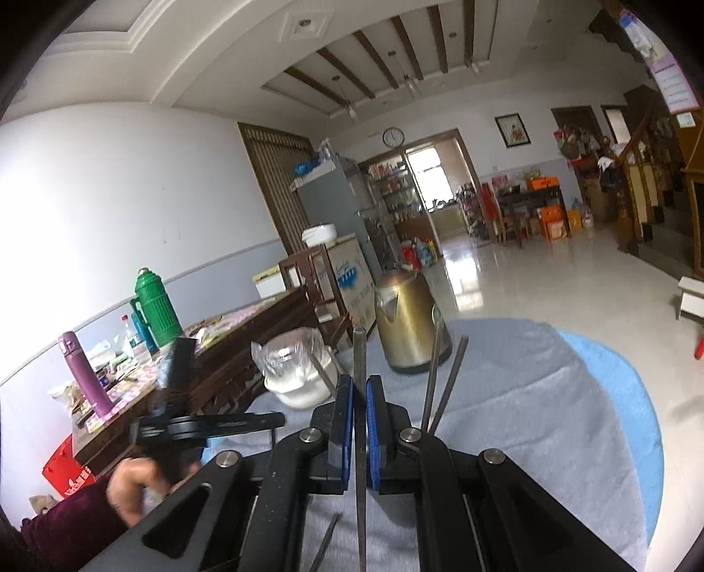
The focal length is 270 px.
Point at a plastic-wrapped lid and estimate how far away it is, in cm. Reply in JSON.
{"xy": [282, 356], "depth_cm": 55.7}
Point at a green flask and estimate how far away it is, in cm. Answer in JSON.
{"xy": [157, 312], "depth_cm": 81.3}
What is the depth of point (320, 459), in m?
0.074
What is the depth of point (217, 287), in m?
1.835
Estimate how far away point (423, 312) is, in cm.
54.0
